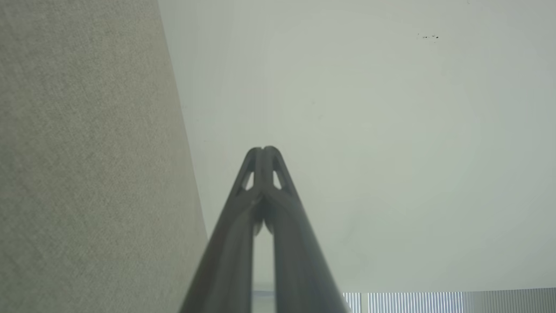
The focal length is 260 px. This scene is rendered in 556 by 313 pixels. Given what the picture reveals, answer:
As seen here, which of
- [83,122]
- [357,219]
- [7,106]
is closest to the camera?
[7,106]

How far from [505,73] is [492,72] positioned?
1.28 inches

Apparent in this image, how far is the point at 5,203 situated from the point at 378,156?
760mm

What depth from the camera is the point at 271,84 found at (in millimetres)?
616

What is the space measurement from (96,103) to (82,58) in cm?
3.5

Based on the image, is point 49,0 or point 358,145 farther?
point 358,145

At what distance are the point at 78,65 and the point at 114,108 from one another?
50mm

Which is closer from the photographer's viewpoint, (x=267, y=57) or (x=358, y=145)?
(x=267, y=57)

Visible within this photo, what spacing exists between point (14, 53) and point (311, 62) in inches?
20.89

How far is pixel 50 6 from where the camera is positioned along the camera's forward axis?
0.148 m

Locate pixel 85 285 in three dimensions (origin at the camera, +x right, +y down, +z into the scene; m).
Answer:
(-0.146, 0.098, 0.198)

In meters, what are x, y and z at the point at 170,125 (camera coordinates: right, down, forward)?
(-0.144, -0.041, 0.345)

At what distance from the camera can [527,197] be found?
79.8cm

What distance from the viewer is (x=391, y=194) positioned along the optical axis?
825 mm

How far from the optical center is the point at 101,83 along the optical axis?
202 mm

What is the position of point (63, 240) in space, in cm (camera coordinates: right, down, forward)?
(-14.5, 5.7, 17.3)

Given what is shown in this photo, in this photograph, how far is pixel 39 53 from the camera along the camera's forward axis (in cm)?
14.4

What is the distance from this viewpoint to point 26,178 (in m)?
0.143

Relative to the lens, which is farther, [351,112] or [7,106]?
[351,112]

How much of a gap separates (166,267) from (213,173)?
18.18 inches

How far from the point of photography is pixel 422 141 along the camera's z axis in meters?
0.728

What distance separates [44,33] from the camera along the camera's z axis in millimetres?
146

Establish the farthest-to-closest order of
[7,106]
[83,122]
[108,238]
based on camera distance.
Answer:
[108,238] → [83,122] → [7,106]
